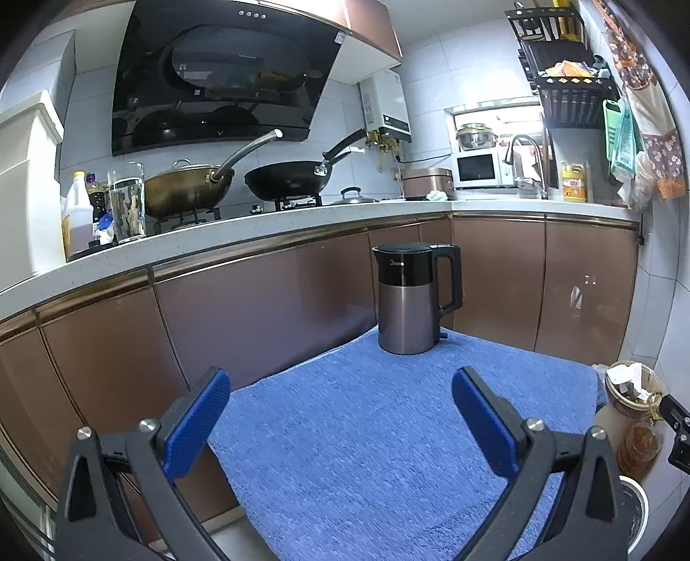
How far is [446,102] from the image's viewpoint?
1.354 metres

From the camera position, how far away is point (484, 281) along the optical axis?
1.075m

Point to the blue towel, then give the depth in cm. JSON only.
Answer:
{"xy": [367, 432], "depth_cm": 37.1}

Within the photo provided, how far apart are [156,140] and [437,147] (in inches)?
64.30

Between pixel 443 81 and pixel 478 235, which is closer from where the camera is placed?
pixel 478 235

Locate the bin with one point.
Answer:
(636,505)

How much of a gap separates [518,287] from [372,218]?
0.739m

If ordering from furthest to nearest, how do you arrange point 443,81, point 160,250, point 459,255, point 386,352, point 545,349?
point 443,81 → point 545,349 → point 386,352 → point 459,255 → point 160,250

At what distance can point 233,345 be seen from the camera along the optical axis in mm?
499

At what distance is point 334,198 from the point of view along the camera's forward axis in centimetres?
133.8

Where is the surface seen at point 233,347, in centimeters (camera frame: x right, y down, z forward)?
(-21.9, 11.6, 50.0)

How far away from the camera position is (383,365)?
552 mm

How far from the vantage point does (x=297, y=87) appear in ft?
2.818

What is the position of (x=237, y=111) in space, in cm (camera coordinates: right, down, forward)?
(-40.6, -70.1, 80.6)

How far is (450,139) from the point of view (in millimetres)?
1442

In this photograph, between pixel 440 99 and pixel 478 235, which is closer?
pixel 478 235

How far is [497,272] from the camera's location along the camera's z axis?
101.9 cm

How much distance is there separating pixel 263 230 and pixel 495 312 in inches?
41.36

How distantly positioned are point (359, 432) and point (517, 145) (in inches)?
66.55
